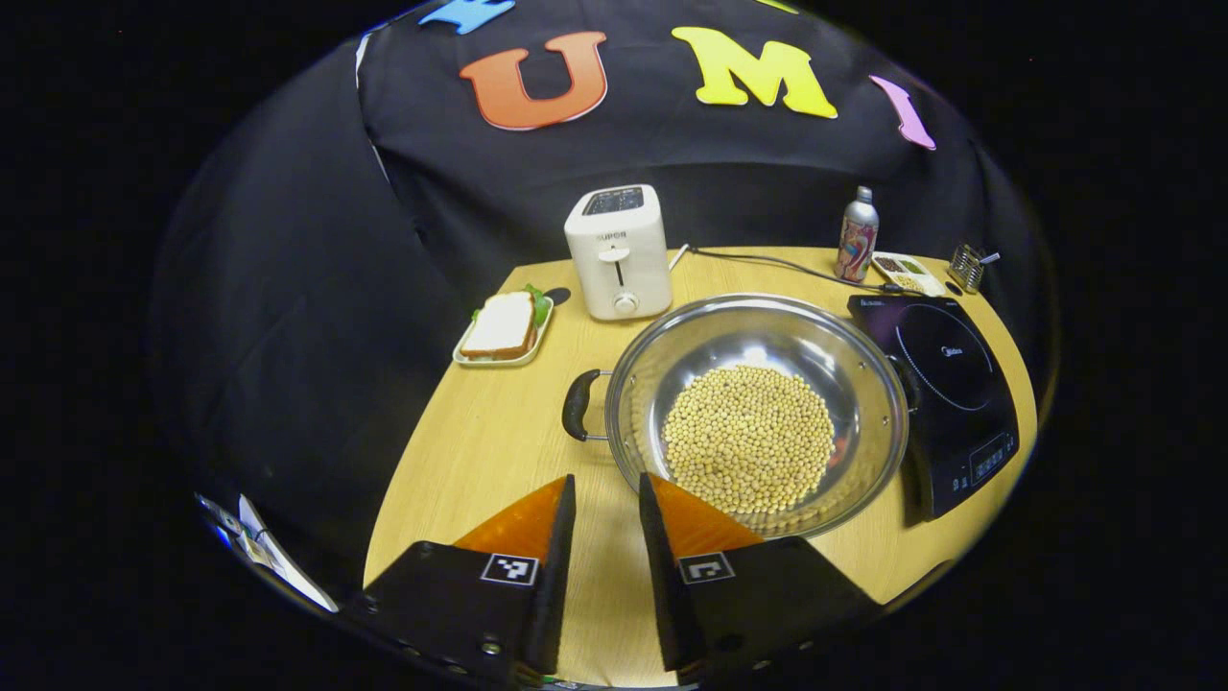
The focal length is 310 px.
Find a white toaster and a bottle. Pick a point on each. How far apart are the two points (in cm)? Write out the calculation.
White toaster: pixel (616, 231), depth ≈ 33.7 cm
Bottle: pixel (859, 228), depth ≈ 32.7 cm
Difference in the image plane ≈ 38.3 cm
Depth difference = 33.7 - 32.7 = 1.0 cm
Straight-line distance = sqrt(difference in the image plane^2 + depth difference^2) = sqrt(38.3^2 + 1.0^2) = 38.3 cm
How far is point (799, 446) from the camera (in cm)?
24.0
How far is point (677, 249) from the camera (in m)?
0.621
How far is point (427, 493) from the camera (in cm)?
26.0
